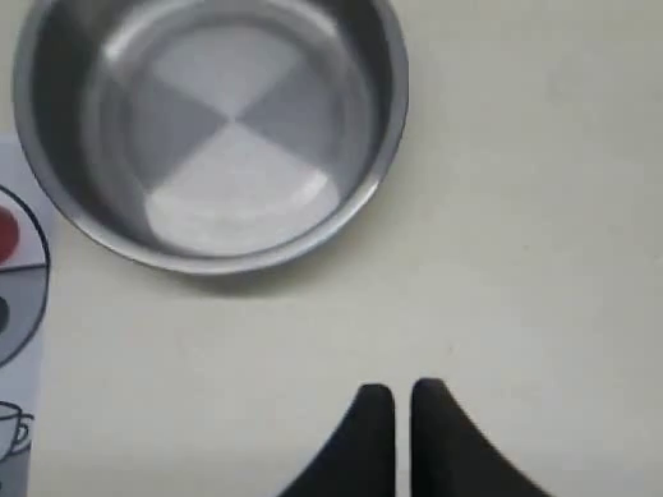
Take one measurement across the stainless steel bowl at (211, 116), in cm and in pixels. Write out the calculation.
Actual span ≈ 17.2 cm
Edge pixels: (19, 137), (400, 137)
Span in the image = 400 - 19 = 381 px
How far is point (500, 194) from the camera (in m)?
0.337
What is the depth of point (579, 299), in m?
0.329
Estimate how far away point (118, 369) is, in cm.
31.5
